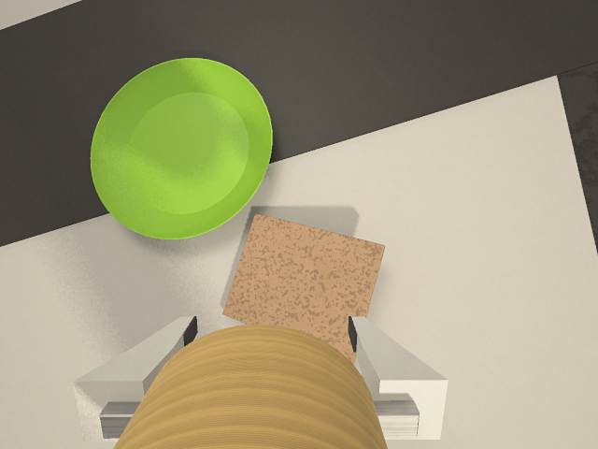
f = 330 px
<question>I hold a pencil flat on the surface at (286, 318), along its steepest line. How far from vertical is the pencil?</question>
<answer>~77°</answer>
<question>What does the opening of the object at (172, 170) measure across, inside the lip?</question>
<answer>~16.0 cm</answer>
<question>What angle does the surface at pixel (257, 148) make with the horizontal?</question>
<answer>~30°</answer>
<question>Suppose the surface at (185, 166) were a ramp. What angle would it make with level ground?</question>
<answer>~0°</answer>
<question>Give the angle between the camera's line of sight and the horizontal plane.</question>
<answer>~78°</answer>
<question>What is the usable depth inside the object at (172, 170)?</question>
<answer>~1.5 cm</answer>
